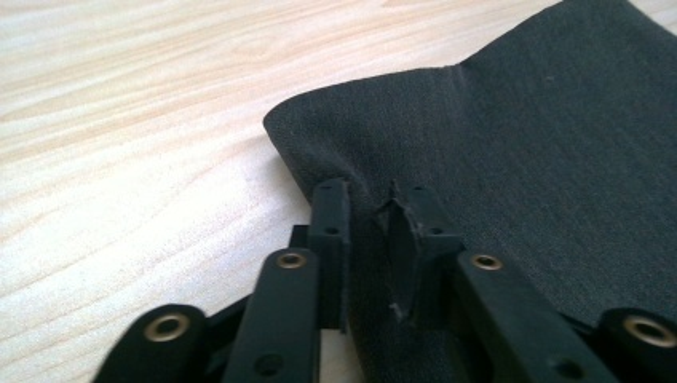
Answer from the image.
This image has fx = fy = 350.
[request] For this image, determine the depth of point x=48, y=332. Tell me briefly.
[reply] Maybe 10.1 cm.
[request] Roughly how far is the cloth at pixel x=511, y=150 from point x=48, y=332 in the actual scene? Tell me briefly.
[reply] About 16.8 cm.
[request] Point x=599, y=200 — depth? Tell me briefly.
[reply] Looks like 12.9 cm.
